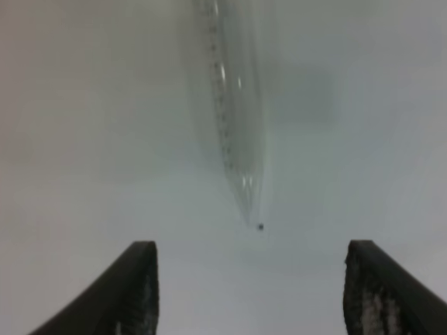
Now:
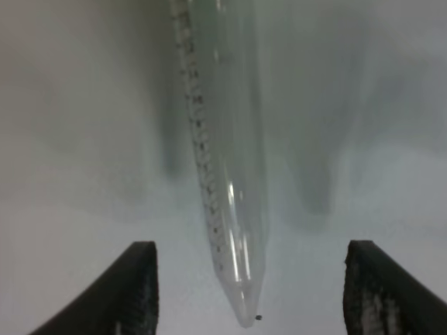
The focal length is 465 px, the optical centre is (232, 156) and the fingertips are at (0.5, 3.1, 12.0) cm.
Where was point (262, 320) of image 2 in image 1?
[264, 231]
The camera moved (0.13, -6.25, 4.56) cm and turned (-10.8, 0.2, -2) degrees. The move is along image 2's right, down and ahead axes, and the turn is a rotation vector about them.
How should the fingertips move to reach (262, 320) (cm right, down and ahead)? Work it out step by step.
Same point in image 1: (264, 231)
Lens distortion: small
Corrected for the turn = (264, 231) rotated by (10.8, -0.2, 2) degrees = (261, 144)
Disparity in y = 144 - 320 = -176 px
Pixels from centre = 144 - 156 = -12 px
Depth = (focal length · move down - pixels from centre · move ahead) / disparity = (465 · (-6.25) - (-12) · 4.56) / (-176) = (-2906.25 - (-54.72)) / (-176) = -2851.53 / (-176) = 16.2 cm
Right of the camera = (x - centre x) · depth / focal length = (262 - 232) · 16.2 / 465 = 1.0 cm
Down from the camera = (y - centre y) · depth / focal length = (320 - 156) · 16.2 / 465 = 5.7 cm
Offset = (right, down, depth) - fingertips = (1.0, 5.7, 16.2) - (0.5, 3.1, 12.0) = (0.5, 2.6, 4.2) cm
Between the fingers? no
